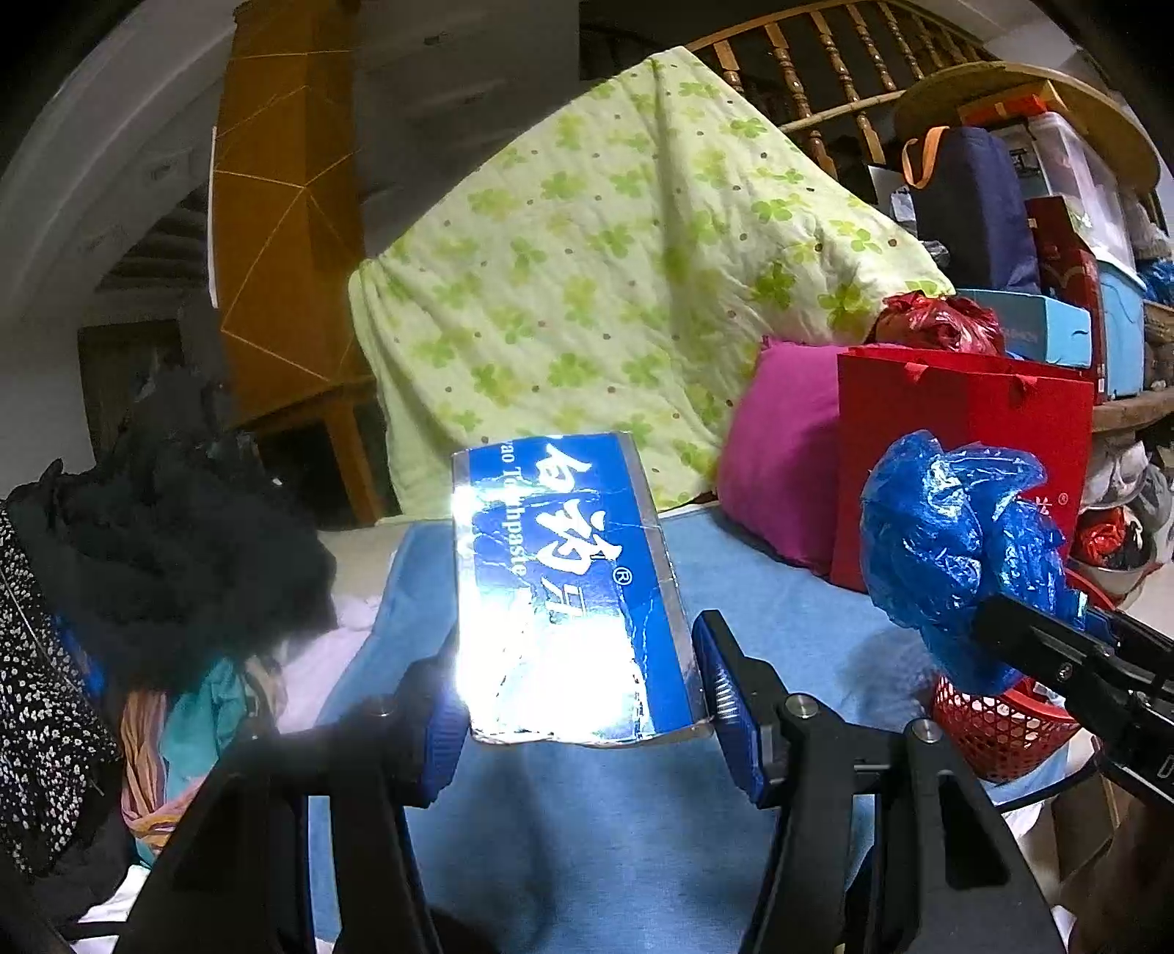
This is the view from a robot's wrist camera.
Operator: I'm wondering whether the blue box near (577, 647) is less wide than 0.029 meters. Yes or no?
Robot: No
